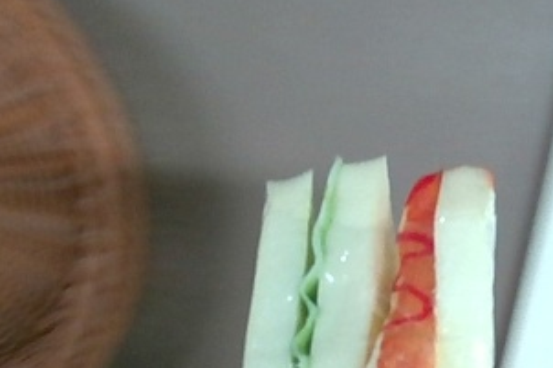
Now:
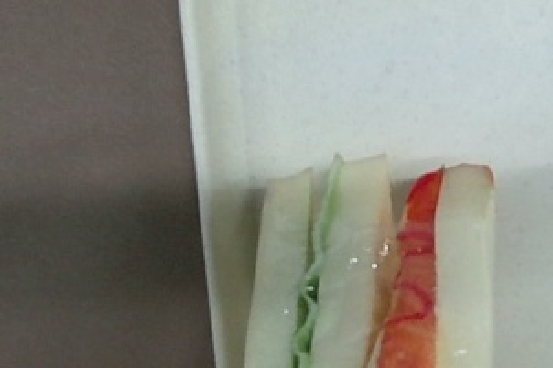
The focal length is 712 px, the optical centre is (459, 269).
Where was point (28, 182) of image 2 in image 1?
[473, 97]
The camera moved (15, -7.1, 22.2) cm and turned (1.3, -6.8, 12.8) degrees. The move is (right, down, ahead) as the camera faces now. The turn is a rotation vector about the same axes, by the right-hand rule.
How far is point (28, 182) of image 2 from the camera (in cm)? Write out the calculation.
Same point in image 1: (473, 97)
Lens distortion: small
Corrected for the turn = (473, 97) rotated by (-1.3, 6.8, -12.8) degrees = (520, 105)
Parallax in x = 520 − 28 = 492 px
Pixels from centre = 520 − 459 = 61 px
Depth = (focal length × move right − pixels from centre × move ahead) ÷ parallax = (712 × 15 − 61 × 22.2) ÷ 492 = (10680 − 1354.2) ÷ 492 = 9325.8 ÷ 492 = 19.0 cm
